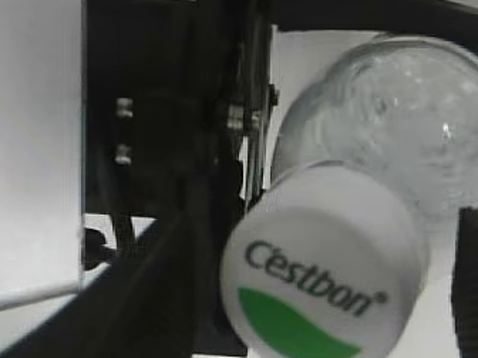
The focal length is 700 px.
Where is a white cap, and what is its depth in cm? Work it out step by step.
Location: (323, 267)
Endpoints: (236, 228), (409, 314)
Size in pixels = sqrt((409 - 236)^2 + (314 - 228)^2) = 193 px
True size: about 3.3 cm
Depth = focal length * true size / size in pixels = 700 * 3.3 / 193 = 12.0 cm
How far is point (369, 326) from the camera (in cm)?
11.5
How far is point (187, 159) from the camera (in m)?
0.198
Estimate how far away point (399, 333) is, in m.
0.116
